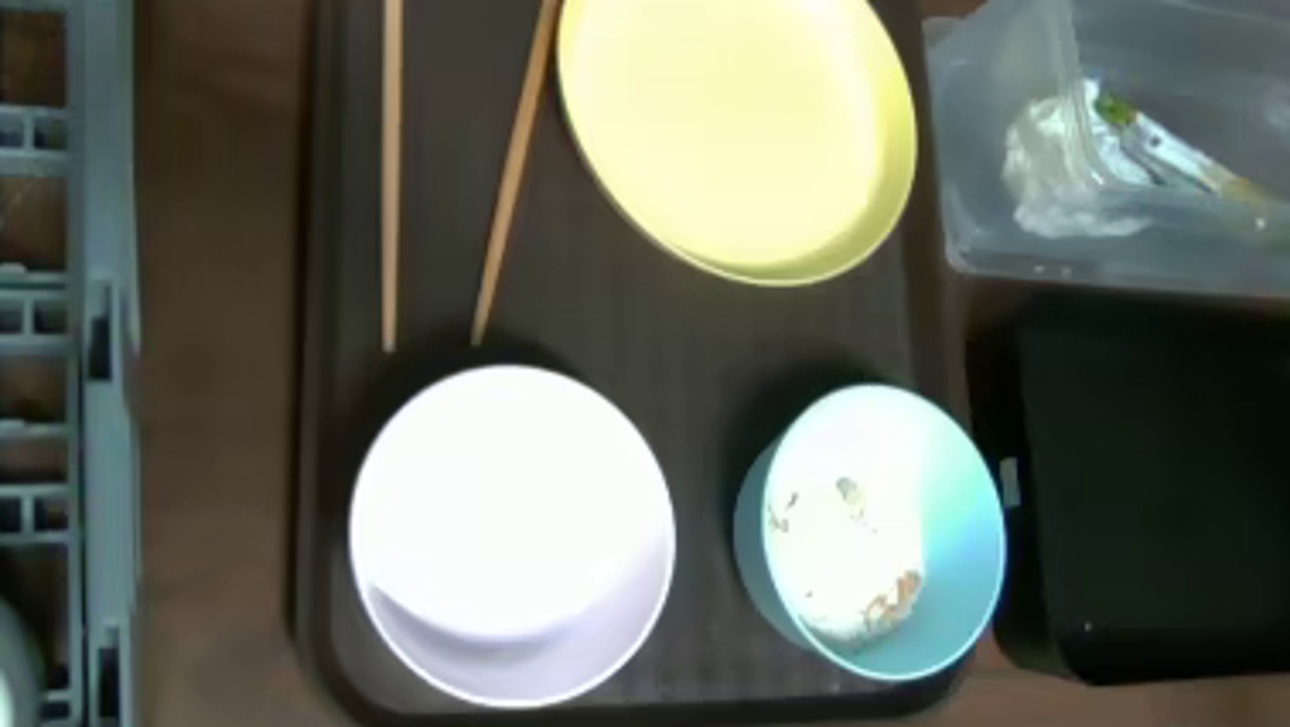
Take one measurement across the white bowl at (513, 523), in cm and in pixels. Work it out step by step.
Physical size ≈ 12.0 cm
Edge pixels: (511, 366), (511, 704)
Size in pixels = 704 - 366 = 338 px
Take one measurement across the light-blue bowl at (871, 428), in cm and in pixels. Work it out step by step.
Physical size ≈ 11.9 cm
Edge pixels: (778, 439), (979, 639)
Size in pixels = sqrt((979 - 778)^2 + (639 - 439)^2) = 284 px
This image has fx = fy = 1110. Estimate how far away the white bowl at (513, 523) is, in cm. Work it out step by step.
Distance = focal length * physical size / size in pixels = 1110 * 12.0 / 338 = 39.4 cm
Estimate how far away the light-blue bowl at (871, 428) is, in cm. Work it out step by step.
Distance = focal length * physical size / size in pixels = 1110 * 11.9 / 284 = 46.5 cm
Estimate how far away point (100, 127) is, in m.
0.314
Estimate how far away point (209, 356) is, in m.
0.410
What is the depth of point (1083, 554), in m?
0.552
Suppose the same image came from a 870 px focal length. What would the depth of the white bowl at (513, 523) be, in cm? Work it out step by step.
Distance = focal length * physical size / size in pixels = 870 * 12.0 / 338 = 30.9 cm
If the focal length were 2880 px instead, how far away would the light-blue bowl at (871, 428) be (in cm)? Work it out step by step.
Distance = focal length * physical size / size in pixels = 2880 * 11.9 / 284 = 120.7 cm
